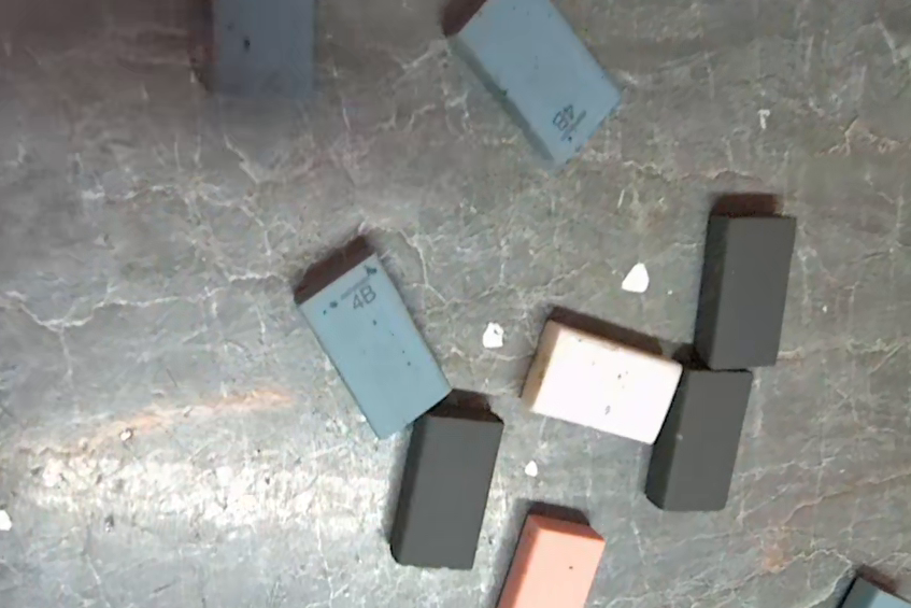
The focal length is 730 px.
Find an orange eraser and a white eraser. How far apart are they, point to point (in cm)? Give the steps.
Orange eraser: at (556, 559), depth ≈ 22.4 cm
White eraser: at (599, 384), depth ≈ 21.5 cm
Offset across the image ≈ 5.3 cm
Depth offset = 22.4 - 21.5 = 0.9 cm
Straight-line distance = √(offset across the image² + depth offset²) = √(5.3² + 0.9²) = 5.4 cm
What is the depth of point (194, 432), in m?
0.199
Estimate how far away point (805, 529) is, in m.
0.259
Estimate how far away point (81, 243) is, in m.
0.182
